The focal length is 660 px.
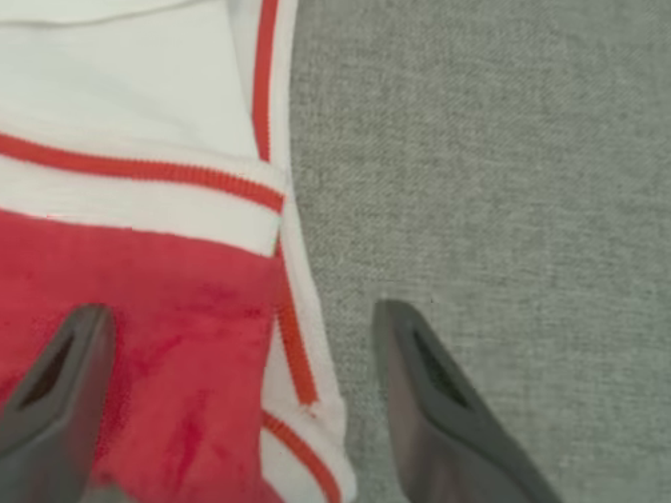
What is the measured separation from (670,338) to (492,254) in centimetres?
4.0

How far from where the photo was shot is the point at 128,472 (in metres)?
0.102

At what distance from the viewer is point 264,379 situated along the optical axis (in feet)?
0.372

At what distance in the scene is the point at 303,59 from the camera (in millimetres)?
138

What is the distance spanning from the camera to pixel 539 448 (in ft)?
0.420

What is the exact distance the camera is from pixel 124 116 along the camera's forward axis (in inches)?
4.58

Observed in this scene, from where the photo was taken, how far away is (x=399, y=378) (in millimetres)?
96

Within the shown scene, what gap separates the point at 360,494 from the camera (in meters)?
0.116

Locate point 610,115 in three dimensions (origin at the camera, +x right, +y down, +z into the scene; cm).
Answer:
(6.0, -3.0, 15.8)

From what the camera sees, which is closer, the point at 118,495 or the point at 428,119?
the point at 118,495

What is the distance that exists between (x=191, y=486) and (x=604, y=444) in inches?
3.10

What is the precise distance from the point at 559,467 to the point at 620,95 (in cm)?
8.5

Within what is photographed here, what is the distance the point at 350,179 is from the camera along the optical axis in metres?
0.133

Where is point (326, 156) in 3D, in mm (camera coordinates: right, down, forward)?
(-2, -19, 133)

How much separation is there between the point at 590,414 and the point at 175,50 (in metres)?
0.105

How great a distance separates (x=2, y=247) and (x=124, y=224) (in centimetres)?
2.1

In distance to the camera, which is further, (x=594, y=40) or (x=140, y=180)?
(x=594, y=40)

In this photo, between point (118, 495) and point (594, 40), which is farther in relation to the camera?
point (594, 40)

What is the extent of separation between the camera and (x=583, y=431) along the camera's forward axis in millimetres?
132

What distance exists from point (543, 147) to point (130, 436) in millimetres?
104

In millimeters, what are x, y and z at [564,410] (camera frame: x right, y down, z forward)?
(42, 30, 132)
